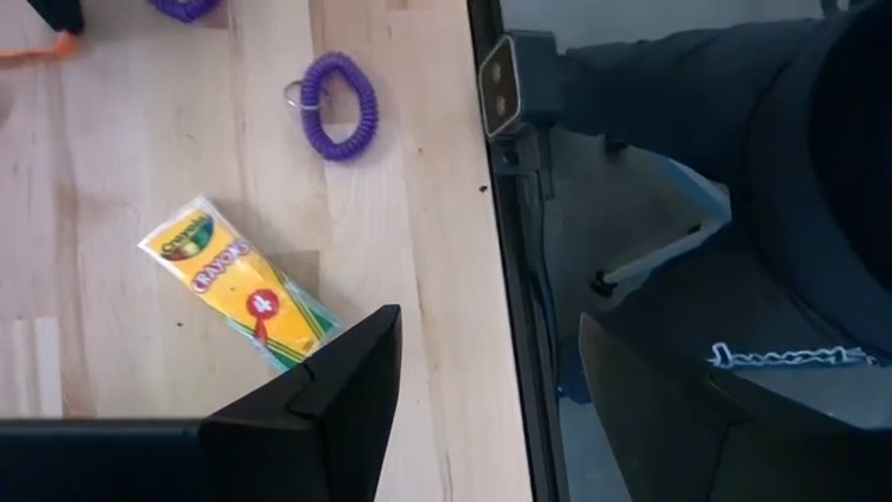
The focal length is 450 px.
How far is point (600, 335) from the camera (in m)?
0.09
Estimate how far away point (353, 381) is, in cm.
7.0
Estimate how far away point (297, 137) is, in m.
0.25
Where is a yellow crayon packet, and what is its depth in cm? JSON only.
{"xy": [240, 290], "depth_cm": 21.7}
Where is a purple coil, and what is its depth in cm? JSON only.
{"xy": [339, 106], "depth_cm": 25.4}
